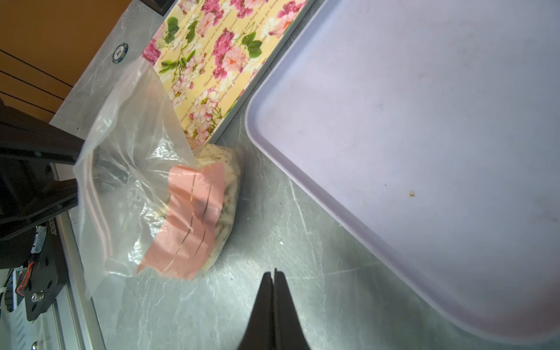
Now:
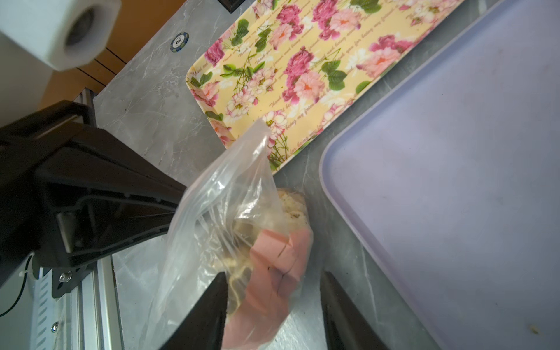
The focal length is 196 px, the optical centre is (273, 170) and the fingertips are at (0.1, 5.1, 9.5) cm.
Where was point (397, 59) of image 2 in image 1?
[294, 17]
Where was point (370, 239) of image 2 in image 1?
[292, 168]
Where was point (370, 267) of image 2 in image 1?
[297, 192]
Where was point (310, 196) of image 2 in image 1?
[245, 151]
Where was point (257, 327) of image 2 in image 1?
[184, 245]
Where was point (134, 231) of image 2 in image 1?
[62, 196]
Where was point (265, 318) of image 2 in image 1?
[190, 236]
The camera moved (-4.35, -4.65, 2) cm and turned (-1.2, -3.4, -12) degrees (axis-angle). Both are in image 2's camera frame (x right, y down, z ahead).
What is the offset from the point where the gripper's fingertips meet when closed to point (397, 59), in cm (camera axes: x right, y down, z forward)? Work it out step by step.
Match in image 1: (294, 17)
Lens distortion: small
Corrected for the turn = (294, 17) rotated by (1.2, 3.4, 12) degrees = (339, 17)
Shift in x = 339 - 397 = -58 px
Pixels from centre = 339 - 273 = 66 px
Depth = (focal length × move right - pixels from centre × move ahead) / shift = (196 × (-4.35) - 66 × 2) / (-58) = (-852.6 - 132) / (-58) = -984.6 / (-58) = 17.0 cm
Right of the camera ≈ 10.8 cm
Down from the camera ≈ -9.0 cm
From the fingertips = (right, down, depth) - fingertips = (10.8, -9.0, 17.0) - (0.1, 5.1, 9.5) = (10.7, -14.1, 7.5) cm
Is that point where the fingertips would close? no
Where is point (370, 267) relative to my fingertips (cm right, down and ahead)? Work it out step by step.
Match in image 1: (297, 192)
Lens distortion: small
Corrected for the turn = (297, 192) rotated by (1.2, 3.4, 12) degrees = (304, 194)
Shift in y = 194 - 267 = -73 px
Pixels from centre = 194 - 170 = 24 px
Depth = (focal length × move down - pixels from centre × move ahead) / shift = (196 × (-4.65) - 24 × 2) / (-73) = (-911.4 - 48) / (-73) = -959.4 / (-73) = 13.1 cm
Right of the camera ≈ 6.5 cm
Down from the camera ≈ 6.1 cm
From the fingertips = (right, down, depth) - fingertips = (6.5, 6.1, 13.1) - (0.1, 5.1, 9.5) = (6.4, 1.0, 3.6) cm
Is that point where the fingertips would close? no
